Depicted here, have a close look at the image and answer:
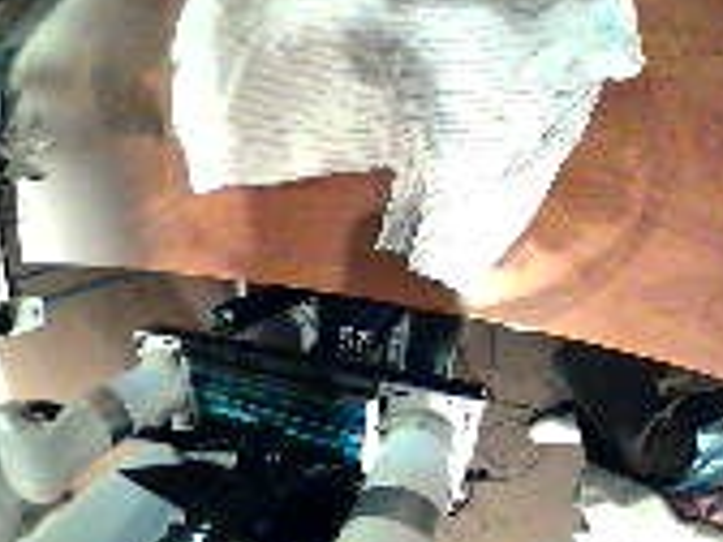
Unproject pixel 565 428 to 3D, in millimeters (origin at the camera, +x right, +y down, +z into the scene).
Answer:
(667, 465, 848)

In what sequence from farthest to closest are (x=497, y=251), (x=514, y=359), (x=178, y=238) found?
1. (x=514, y=359)
2. (x=178, y=238)
3. (x=497, y=251)

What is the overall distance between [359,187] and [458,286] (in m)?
0.127

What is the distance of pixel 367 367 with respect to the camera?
41.0cm

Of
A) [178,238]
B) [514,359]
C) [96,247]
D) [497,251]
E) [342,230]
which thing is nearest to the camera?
[497,251]

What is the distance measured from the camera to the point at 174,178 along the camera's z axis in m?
0.379

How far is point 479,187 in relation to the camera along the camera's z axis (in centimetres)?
26.1

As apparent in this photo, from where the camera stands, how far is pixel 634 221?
0.747 ft

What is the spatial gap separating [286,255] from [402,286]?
126mm

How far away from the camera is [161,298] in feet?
5.018

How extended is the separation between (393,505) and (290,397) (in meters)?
0.242

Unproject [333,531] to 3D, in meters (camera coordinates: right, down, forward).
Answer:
(-0.039, 0.358, 0.355)

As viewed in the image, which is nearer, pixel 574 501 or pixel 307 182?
pixel 307 182

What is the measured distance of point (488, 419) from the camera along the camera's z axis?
3.314ft

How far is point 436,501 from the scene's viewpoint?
25.4 centimetres

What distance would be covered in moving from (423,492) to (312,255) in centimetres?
25.9

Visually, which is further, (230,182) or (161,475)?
(161,475)

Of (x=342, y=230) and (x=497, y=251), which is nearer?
(x=497, y=251)

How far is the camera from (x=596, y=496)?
15.53 inches

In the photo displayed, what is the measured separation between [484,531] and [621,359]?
108.3 cm

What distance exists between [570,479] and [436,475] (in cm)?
111.1

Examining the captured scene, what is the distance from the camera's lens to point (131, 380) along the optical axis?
1.400ft

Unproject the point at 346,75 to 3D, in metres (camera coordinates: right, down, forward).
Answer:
(-0.013, -0.180, 0.283)
